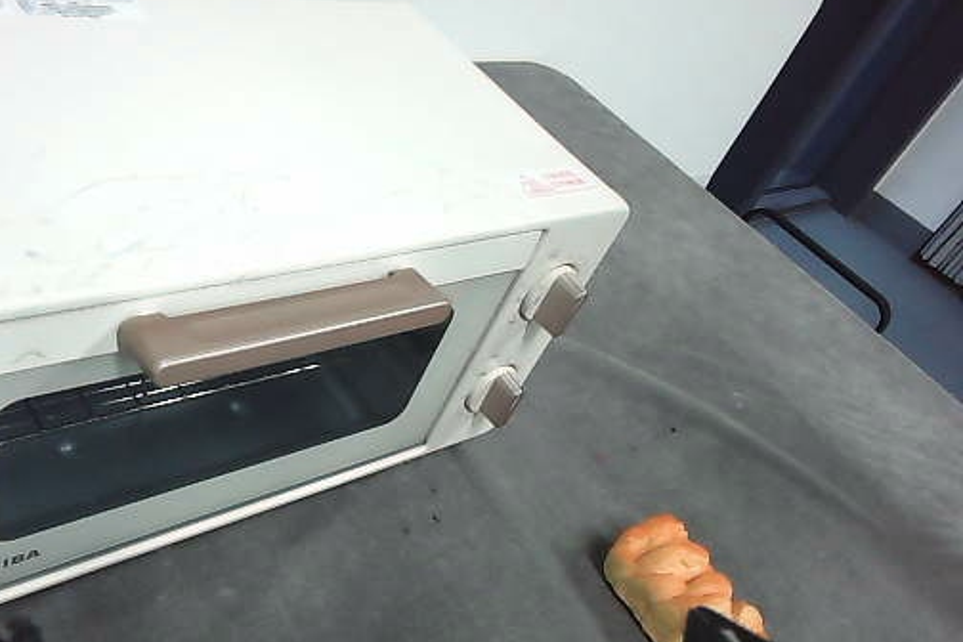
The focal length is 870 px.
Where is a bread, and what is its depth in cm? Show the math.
Position in the image: (673, 576)
Opposite edges: (641, 626), (715, 566)
Apparent size = √((715 − 641)² + (626 − 566)²) = 95 px
Real size ≈ 5.6 cm
Depth = focal length × real size / apparent size = 870 × 5.6 / 95 = 51.3 cm
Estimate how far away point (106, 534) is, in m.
0.398
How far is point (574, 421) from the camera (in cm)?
64.3
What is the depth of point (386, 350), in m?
0.468
